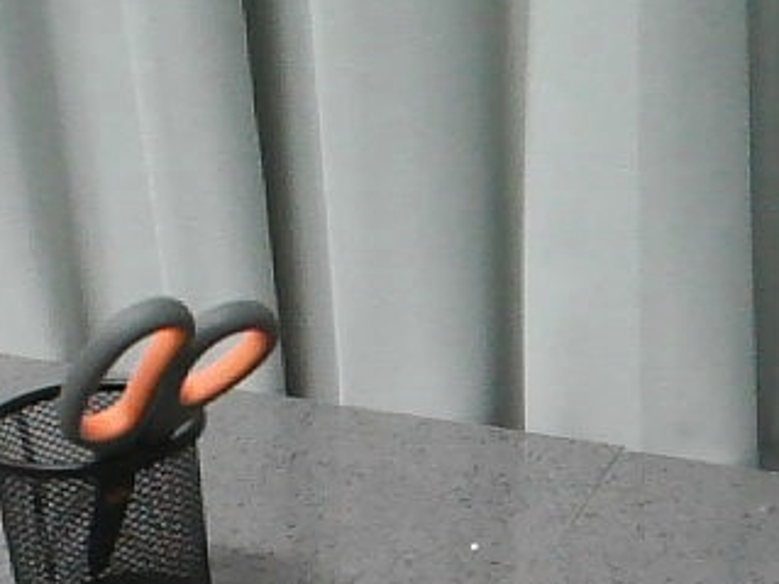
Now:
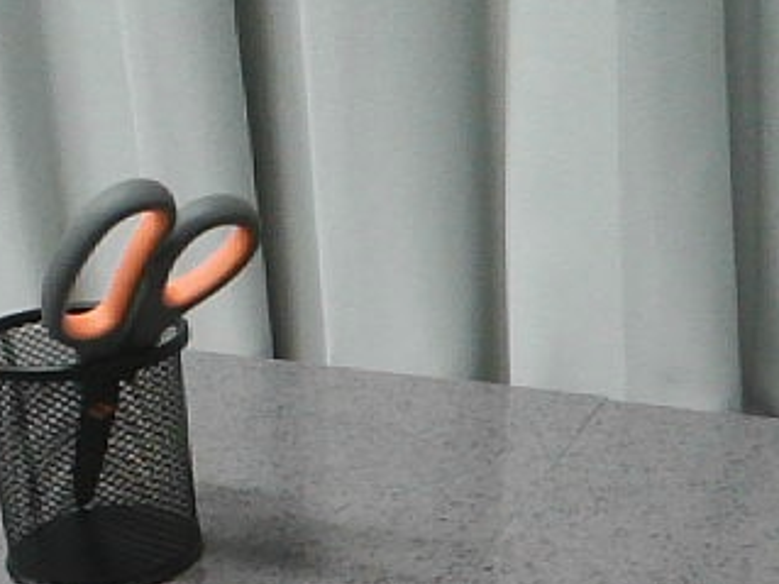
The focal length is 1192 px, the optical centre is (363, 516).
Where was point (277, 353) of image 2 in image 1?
[290, 388]
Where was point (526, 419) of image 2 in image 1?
[540, 472]
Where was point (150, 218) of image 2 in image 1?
[168, 333]
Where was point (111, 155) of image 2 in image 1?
[122, 185]
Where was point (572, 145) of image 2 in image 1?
[590, 197]
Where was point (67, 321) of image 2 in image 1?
[84, 423]
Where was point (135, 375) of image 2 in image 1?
[151, 466]
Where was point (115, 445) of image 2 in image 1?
[130, 525]
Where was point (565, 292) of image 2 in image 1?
[581, 340]
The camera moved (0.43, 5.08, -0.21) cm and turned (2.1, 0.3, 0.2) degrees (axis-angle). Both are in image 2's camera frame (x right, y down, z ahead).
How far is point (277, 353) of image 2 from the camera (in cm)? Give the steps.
Same point in image 1: (290, 388)
Lens distortion: small
Without the rotation = (290, 388) rotated by (-2.1, -0.3, -0.2) degrees = (284, 432)
Disparity in y = 432 - 353 = 79 px
Pixels from centre = 432 - 516 = -84 px
Depth = (focal length * move down - pixels from centre * move ahead) / disparity = (1192 * 5.08 - (-84) * (-0.21)) / 79 = (6055.36 - 17.64) / 79 = 6037.72 / 79 = 76.4 cm
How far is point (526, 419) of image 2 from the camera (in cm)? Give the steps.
Same point in image 1: (540, 472)
Lens distortion: small
Without the rotation = (540, 472) rotated by (-2.1, -0.3, -0.2) degrees = (533, 515)
Disparity in y = 515 - 419 = 96 px
Pixels from centre = 515 - 516 = -1 px
Depth = (focal length * move down - pixels from centre * move ahead) / disparity = (1192 * 5.08 - (-1) * (-0.21)) / 96 = (6055.36 - 0.21) / 96 = 6055.15 / 96 = 63.1 cm
